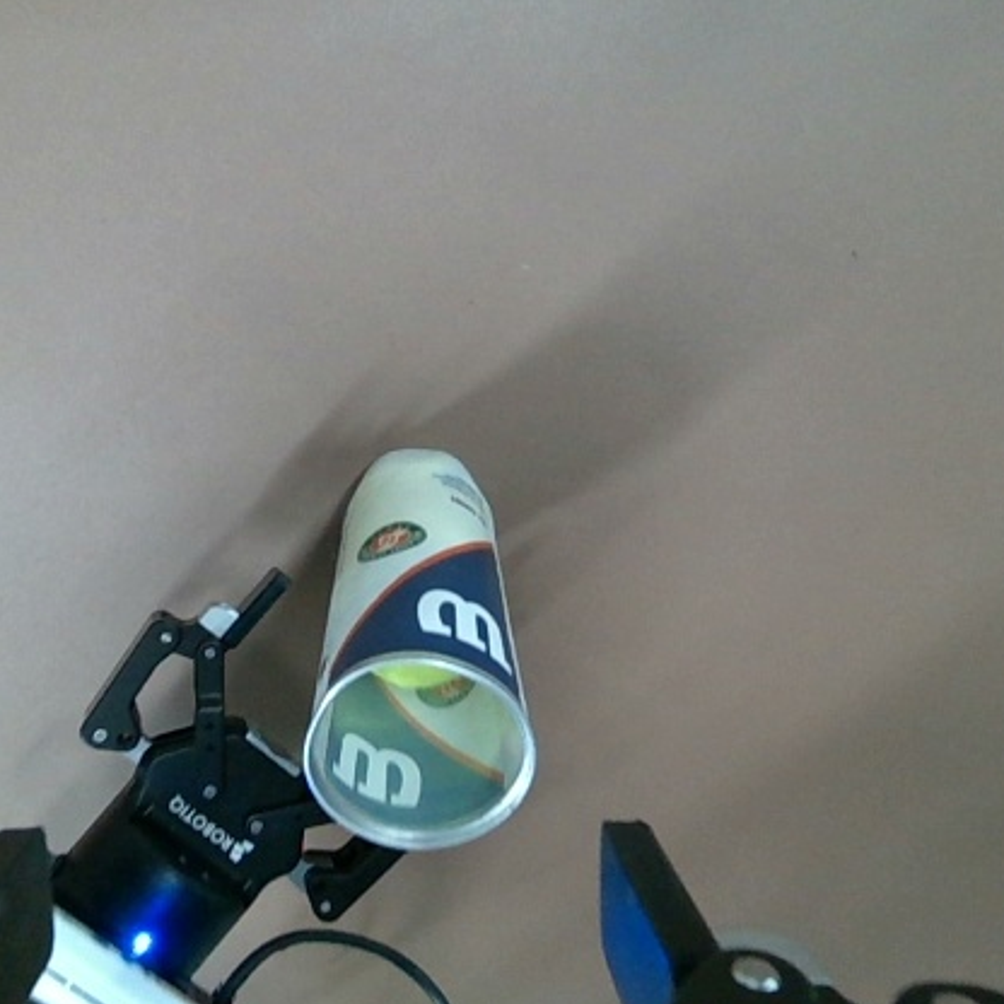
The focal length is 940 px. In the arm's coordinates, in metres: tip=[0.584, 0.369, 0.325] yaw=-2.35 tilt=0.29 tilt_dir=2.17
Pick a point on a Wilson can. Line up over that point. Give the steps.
Wilson can: at (418, 744)
Going straight down, the gripper lands at: (395, 366)
Error right in the image ≈ 0.014 m
Error up in the image ≈ -0.081 m
Image right, in the arm's axes = (cos(yaw), sin(yaw)) = (cos(-2.35), sin(-2.35)) = (-0.703, -0.711)
Image up, in the arm's axes = (-sin(yaw), cos(yaw)) = (0.711, -0.703)
Move = error right · image right + error up · image up = 0.014 · (-0.703, -0.711) + (-0.081) · (0.711, -0.703) = (-0.067, 0.047) m
Goal = tip + move = (0.584, 0.369) + (-0.067, 0.047) = (0.517, 0.416) m
Distance to move = √((-0.067)² + 0.047²) = 0.082 m
Lined up to begin with (within 0.02 m)? 0.082 ≥ 0.02, so no
